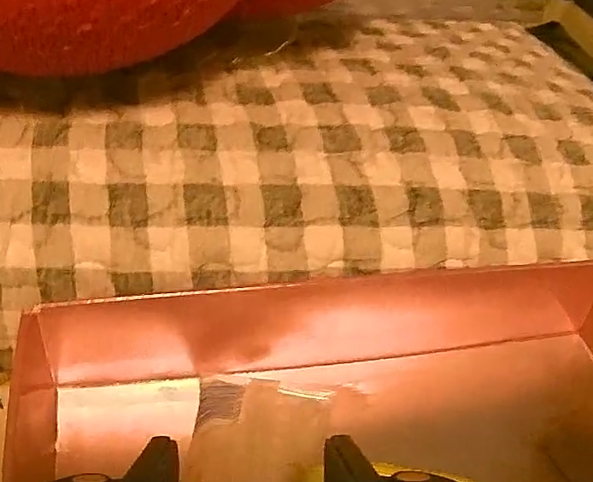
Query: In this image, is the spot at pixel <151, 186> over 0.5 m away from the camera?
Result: No
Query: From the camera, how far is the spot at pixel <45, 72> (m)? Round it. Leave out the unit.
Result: 0.24
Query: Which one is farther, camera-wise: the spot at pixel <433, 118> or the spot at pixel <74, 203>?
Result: spot at pixel <433, 118>
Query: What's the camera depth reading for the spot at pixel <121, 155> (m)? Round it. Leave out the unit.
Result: 0.25
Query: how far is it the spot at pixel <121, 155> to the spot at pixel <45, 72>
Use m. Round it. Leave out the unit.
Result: 0.05
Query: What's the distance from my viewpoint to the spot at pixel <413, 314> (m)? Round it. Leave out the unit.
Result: 0.26
